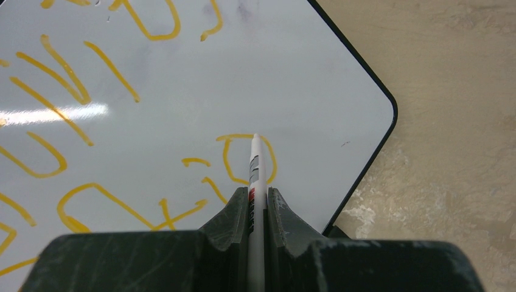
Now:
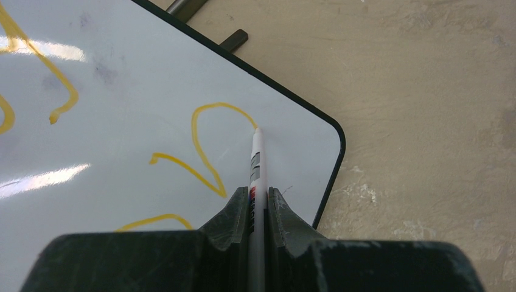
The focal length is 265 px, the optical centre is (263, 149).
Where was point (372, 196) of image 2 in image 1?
[405, 159]
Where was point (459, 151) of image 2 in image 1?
[484, 131]
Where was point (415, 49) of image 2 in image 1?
[457, 44]
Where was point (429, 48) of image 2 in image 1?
[469, 45]
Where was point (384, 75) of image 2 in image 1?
[427, 62]
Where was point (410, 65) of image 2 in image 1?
[450, 56]
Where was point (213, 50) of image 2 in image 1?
[313, 9]
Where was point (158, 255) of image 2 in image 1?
on the gripper
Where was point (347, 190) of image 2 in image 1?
[385, 152]
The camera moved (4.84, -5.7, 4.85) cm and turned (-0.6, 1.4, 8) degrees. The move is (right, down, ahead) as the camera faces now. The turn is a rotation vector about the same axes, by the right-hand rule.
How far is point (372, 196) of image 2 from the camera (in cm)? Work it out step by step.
In image 1: (405, 159)
Lens distortion: small
Corrected for the turn = (405, 159) rotated by (0.6, -1.4, -8) degrees = (397, 137)
Disparity in y = 137 - 196 = -59 px
Pixels from centre = 137 - 149 = -12 px
Depth = (focal length · move down - pixels from centre · move ahead) / disparity = (265 · (-5.7) - (-12) · 4.85) / (-59) = (-1510.5 - (-58.2)) / (-59) = -1452.3 / (-59) = 24.6 cm
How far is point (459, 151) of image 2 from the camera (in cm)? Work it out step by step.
In image 1: (484, 131)
Lens distortion: small
Corrected for the turn = (484, 131) rotated by (0.6, -1.4, -8) degrees = (469, 99)
Disparity in y = 99 - 151 = -52 px
Pixels from centre = 99 - 149 = -50 px
Depth = (focal length · move down - pixels from centre · move ahead) / disparity = (265 · (-5.7) - (-50) · 4.85) / (-52) = (-1510.5 - (-242.5)) / (-52) = -1268 / (-52) = 24.4 cm
